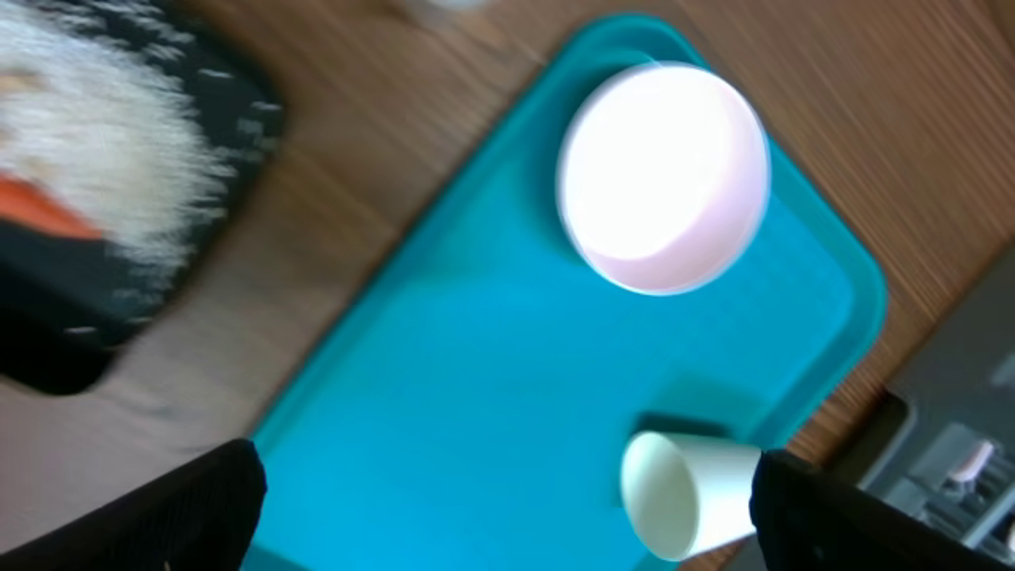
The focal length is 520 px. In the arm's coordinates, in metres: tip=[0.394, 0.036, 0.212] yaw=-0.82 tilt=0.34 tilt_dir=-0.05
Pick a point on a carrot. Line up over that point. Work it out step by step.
Carrot: pixel (29, 208)
Spot straight below the gripper: (417, 263)
Error right in the picture ~ -0.181 m
Error up in the picture ~ 0.035 m
Picture right, in the arm's axes = (cos(yaw), sin(yaw)) = (cos(-0.82), sin(-0.82)) = (0.682, -0.731)
Picture up, in the arm's axes = (-sin(yaw), cos(yaw)) = (0.731, 0.682)
Move = error right * picture right + error up * picture up = -0.181 * (0.682, -0.731) + 0.035 * (0.731, 0.682) = (-0.098, 0.156) m
Target = tip + move = (0.394, 0.036) + (-0.098, 0.156) = (0.296, 0.192) m
Distance to move = sqrt((-0.098)**2 + 0.156**2) = 0.184 m
Lined up already (within 0.02 m)? 0.184 >= 0.02, so no
